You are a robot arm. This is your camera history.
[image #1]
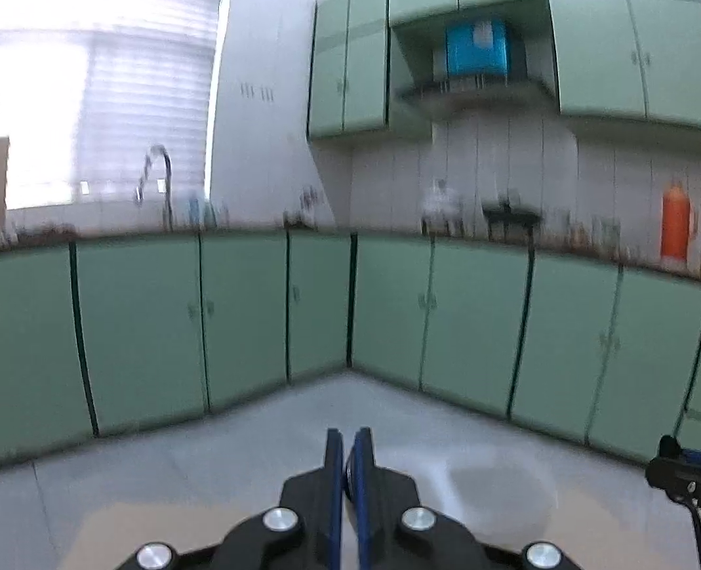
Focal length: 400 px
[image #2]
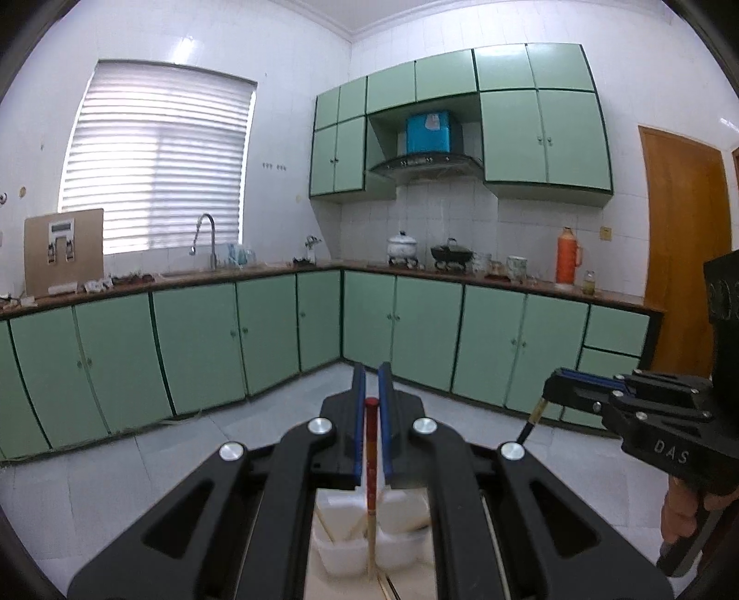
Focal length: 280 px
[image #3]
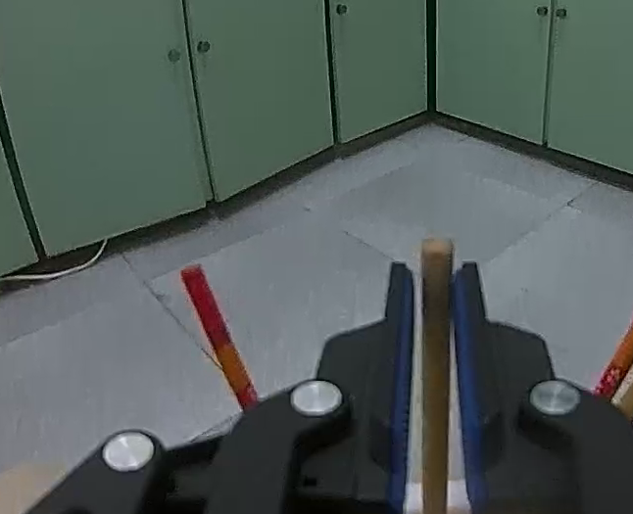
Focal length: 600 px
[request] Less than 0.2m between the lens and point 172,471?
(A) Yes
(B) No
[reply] A
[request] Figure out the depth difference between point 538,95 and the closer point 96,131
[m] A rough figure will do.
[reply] 0.3m
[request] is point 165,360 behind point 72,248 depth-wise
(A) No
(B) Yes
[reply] A
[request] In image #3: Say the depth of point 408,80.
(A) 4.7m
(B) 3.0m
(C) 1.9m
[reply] C
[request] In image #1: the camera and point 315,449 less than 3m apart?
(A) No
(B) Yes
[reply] B
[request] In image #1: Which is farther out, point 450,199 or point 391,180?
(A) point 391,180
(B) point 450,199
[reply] A
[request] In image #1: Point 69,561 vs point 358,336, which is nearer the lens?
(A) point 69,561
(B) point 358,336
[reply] A
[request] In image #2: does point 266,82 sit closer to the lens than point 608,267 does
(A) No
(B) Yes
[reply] A
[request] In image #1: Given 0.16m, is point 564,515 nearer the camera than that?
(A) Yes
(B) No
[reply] B
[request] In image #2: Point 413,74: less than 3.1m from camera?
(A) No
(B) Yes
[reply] B
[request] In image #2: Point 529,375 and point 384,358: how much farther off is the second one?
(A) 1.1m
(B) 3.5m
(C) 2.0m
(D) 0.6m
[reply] D
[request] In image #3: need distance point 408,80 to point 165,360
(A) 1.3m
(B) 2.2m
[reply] A
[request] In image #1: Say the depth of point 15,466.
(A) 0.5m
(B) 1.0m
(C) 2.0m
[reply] B
